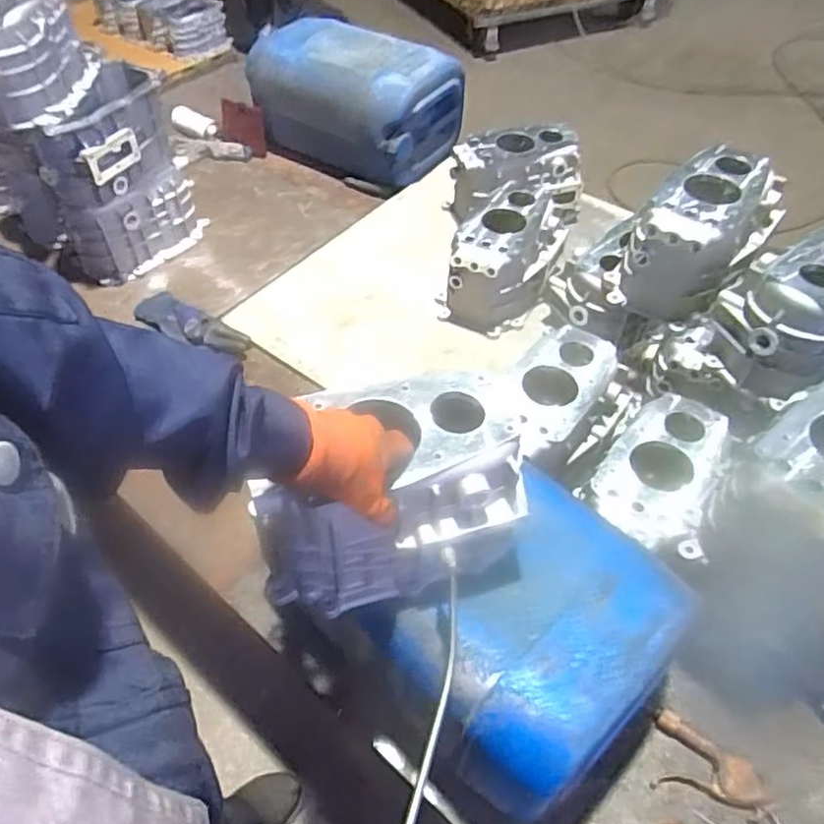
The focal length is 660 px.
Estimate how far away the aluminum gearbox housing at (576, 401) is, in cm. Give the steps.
Edge pixels: (561, 326), (561, 475)
Actual span ≈ 22.0 cm
Apparent span = 475 - 326 = 149 px
Depth = focal length * actual span / apparent span = 660 * 22.0 / 149 = 97.4 cm
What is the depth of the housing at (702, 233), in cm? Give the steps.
Edge pixels: (769, 160), (623, 306)
Actual span ≈ 30.7 cm
Apparent span = sqrt((769 - 623)^2 + (306 - 160)^2) = 206 px
Depth = focal length * actual span / apparent span = 660 * 30.7 / 206 = 98.4 cm
